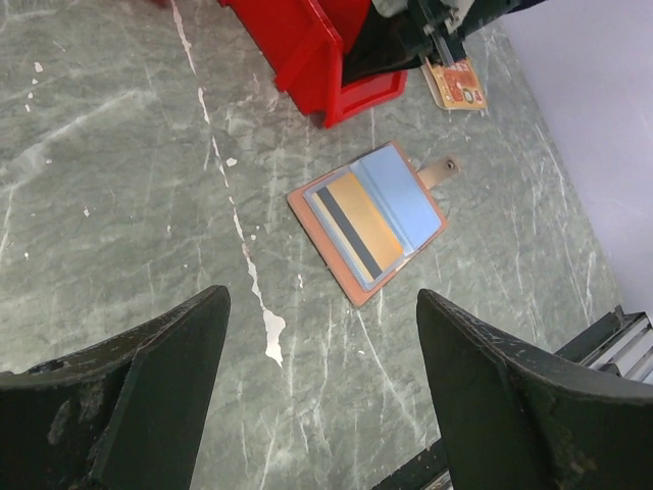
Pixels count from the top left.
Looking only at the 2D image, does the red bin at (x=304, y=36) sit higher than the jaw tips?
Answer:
Yes.
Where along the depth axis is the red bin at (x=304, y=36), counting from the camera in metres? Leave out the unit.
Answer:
0.304
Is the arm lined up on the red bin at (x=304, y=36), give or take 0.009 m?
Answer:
No.
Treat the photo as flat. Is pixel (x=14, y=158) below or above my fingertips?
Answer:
Above.
